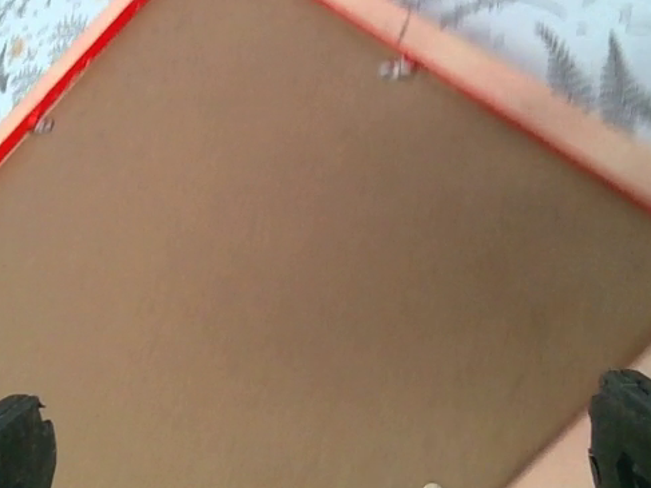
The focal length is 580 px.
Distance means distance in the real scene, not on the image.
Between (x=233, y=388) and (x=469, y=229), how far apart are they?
108mm

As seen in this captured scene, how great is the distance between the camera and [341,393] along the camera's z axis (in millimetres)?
207

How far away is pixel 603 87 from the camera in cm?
21.9

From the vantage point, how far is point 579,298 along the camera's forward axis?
18.8cm

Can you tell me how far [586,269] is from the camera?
0.625 feet

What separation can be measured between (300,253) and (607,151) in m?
0.116

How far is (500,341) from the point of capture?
193 mm

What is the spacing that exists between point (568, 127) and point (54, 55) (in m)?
0.322

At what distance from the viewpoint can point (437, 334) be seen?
20.1 cm

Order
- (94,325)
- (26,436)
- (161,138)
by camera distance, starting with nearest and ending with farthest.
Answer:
1. (26,436)
2. (94,325)
3. (161,138)

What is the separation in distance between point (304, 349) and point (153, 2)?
22.9cm

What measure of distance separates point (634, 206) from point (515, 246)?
3.8 cm

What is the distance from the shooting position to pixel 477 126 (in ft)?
0.725

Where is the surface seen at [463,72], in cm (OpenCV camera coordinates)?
(5.4, -6.7, 22.7)

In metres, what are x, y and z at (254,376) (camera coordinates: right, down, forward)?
(-0.028, 0.051, 0.221)

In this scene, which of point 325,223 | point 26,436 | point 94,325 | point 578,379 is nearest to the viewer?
point 26,436

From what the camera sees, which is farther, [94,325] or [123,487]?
[94,325]

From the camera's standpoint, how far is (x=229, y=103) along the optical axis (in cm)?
27.4

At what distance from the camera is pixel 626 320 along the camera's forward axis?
0.596ft

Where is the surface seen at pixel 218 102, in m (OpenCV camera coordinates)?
(-0.053, -0.070, 0.277)

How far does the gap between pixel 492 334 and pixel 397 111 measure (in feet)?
0.319

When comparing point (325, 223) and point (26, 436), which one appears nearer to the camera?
point (26, 436)

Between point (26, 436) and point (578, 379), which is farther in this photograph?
point (578, 379)
